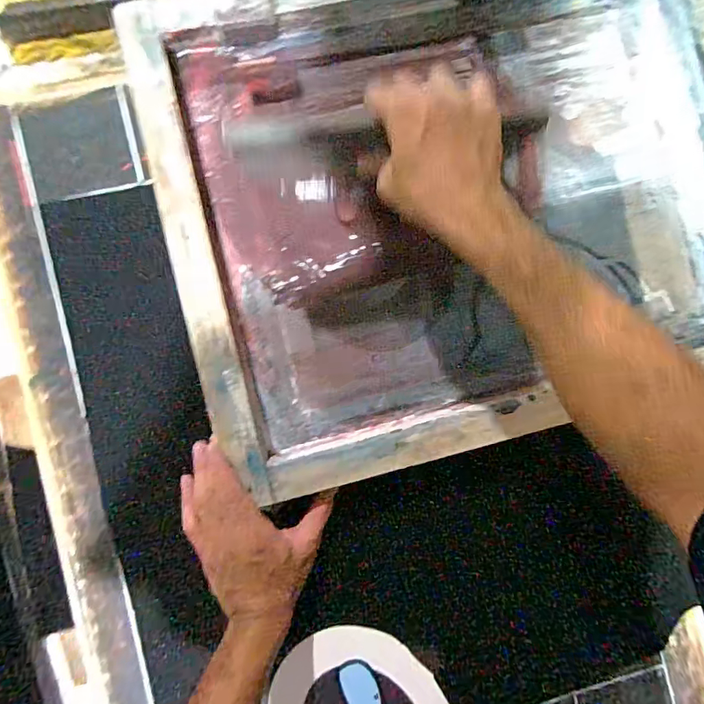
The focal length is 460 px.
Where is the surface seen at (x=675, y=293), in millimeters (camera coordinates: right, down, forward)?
(340, -62, 461)

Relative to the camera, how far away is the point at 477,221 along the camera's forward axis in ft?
0.98

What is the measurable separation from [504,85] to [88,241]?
1.453 ft

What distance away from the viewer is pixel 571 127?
0.45 metres

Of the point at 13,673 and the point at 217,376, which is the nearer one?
the point at 217,376

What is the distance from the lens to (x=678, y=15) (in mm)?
423

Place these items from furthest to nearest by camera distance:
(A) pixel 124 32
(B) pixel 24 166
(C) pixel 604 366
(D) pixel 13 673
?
1. (D) pixel 13 673
2. (B) pixel 24 166
3. (A) pixel 124 32
4. (C) pixel 604 366

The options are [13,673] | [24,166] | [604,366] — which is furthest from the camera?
[13,673]

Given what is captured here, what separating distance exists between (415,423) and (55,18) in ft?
1.67

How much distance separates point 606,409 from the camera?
0.29 m

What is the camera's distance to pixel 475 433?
1.419ft

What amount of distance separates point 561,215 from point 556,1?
0.744 ft

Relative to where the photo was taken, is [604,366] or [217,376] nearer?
[604,366]

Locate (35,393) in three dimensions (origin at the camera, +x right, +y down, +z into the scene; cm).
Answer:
(-29.2, 3.6, 45.6)

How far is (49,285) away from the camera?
455 mm

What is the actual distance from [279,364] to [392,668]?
1.064ft

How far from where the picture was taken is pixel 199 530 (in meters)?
0.44

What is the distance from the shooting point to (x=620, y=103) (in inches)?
17.86

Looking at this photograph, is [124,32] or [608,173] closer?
[124,32]

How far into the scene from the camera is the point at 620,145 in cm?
45.8

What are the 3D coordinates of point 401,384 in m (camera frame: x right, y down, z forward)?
(0.052, 0.031, 0.466)

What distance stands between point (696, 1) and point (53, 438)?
751 millimetres
